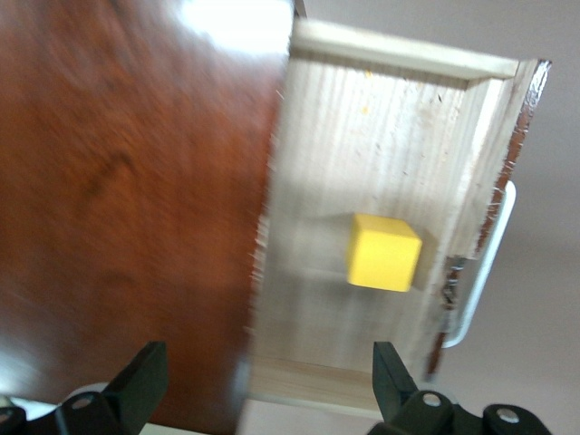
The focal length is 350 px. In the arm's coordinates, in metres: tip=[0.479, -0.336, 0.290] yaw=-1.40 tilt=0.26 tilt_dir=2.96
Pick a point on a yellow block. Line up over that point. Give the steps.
Yellow block: pixel (385, 246)
Spot straight below the gripper: (298, 225)
Gap right in the image ≈ 0.073 m
Gap up in the image ≈ 0.000 m
Image right, in the arm's axes = (cos(yaw), sin(yaw)) = (cos(-1.40), sin(-1.40)) = (0.170, -0.985)
Image up, in the arm's axes = (-sin(yaw), cos(yaw)) = (0.985, 0.170)
Move = gap right × image right + gap up × image up = 0.073 × (0.170, -0.985) + 0.000 × (0.985, 0.170) = (0.012, -0.072) m
Goal = tip + move = (0.479, -0.336) + (0.012, -0.072) = (0.491, -0.408) m
Length of the move = √(0.012² + (-0.072)²) = 0.073 m
Already lined up (within 0.02 m)? 0.073 ≥ 0.02, so no
